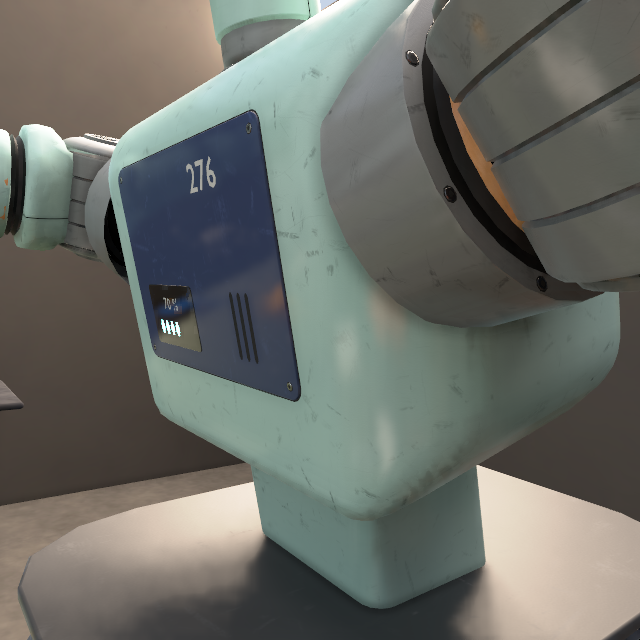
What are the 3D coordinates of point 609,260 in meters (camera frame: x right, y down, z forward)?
(0.067, -0.014, 0.131)

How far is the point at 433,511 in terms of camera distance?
354 mm

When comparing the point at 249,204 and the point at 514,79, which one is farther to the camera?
the point at 249,204

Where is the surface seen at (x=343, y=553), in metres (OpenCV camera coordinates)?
(0.014, 0.142, 0.344)

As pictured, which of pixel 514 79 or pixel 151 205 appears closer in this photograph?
pixel 514 79

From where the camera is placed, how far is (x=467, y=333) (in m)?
0.221

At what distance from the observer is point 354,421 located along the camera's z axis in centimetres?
23.5

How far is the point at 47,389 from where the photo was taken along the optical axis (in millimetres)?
2600

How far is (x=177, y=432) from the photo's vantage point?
2994 mm

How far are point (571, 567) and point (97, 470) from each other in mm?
2741

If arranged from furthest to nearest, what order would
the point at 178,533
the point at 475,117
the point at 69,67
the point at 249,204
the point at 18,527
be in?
the point at 69,67 → the point at 18,527 → the point at 178,533 → the point at 249,204 → the point at 475,117

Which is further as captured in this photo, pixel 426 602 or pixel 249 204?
pixel 426 602

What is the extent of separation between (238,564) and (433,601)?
131 millimetres

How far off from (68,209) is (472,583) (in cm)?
42.0

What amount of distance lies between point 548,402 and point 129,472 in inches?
114.07

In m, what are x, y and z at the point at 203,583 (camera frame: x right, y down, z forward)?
(-0.074, 0.168, 0.360)

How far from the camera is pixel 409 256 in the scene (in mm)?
187

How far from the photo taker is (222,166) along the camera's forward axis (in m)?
0.265

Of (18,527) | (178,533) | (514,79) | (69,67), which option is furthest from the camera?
(69,67)

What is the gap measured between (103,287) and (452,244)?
276.8 cm

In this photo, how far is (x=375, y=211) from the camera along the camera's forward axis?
18.7 centimetres

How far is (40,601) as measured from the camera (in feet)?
1.104

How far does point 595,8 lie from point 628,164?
0.031 meters
